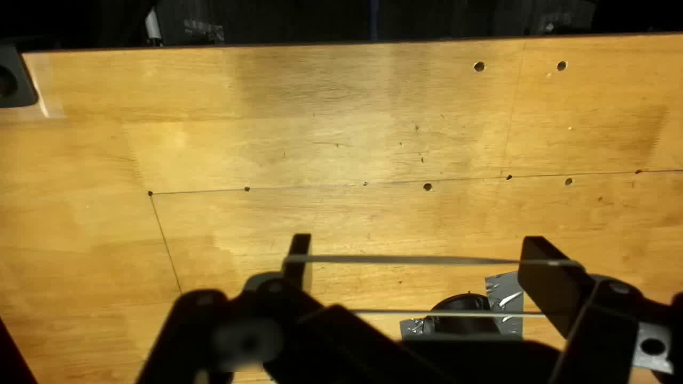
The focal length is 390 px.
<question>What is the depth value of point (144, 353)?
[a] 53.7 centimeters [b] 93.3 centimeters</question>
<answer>[a]</answer>
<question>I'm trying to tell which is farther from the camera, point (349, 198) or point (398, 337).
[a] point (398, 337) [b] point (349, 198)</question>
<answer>[a]</answer>
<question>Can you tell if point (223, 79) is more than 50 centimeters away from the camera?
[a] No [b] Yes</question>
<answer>[a]</answer>
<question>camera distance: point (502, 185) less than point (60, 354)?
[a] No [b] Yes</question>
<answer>[b]</answer>
